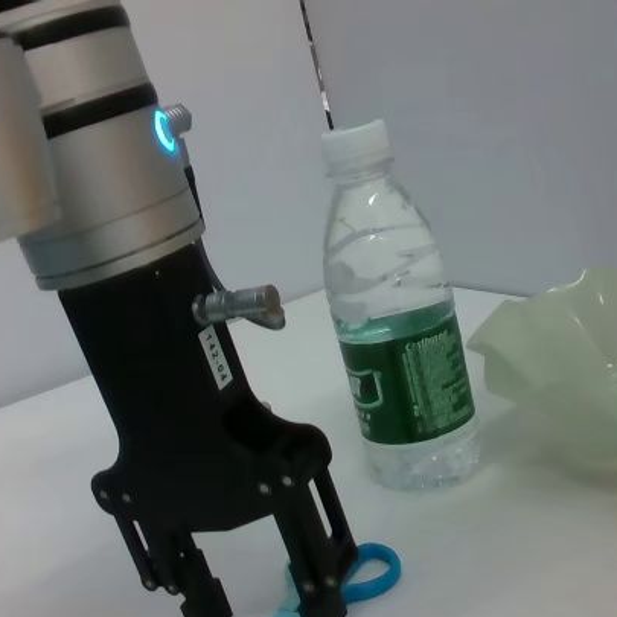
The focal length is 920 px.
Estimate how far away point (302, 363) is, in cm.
71.0
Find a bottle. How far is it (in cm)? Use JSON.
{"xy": [398, 322], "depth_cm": 42.5}
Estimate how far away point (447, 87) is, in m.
0.721
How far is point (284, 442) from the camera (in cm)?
30.1
